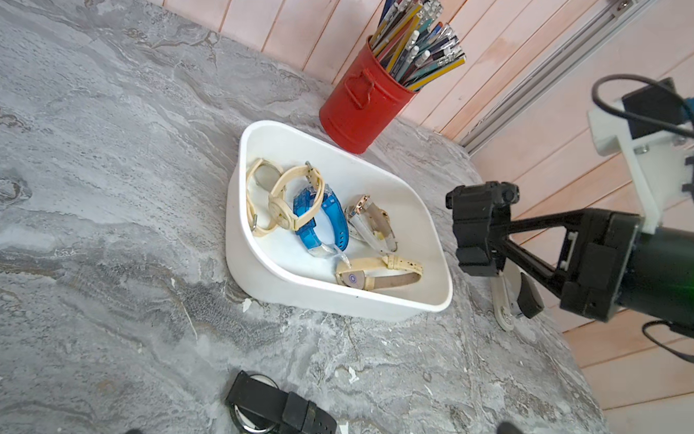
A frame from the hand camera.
Operator: Which is the closer of the two, point (331, 113) or point (546, 169)?
Options: point (546, 169) | point (331, 113)
Robot: point (331, 113)
Operator: Estimate, in the real 3D scene, the distance from point (629, 356) to point (546, 169).
Options: 52in | 27in | 14in | 7in
Robot: 14in
Operator: Quick one: depth of point (187, 17)?
Options: 87in | 187in | 41in | 19in
Robot: 19in
Operator: How far into the scene is point (266, 110), counting from the camera?
Options: 18in | 10in
Robot: 18in
Operator: Say which is more distant from the camera: point (629, 356) or point (427, 393).
Options: point (427, 393) | point (629, 356)
Robot: point (629, 356)
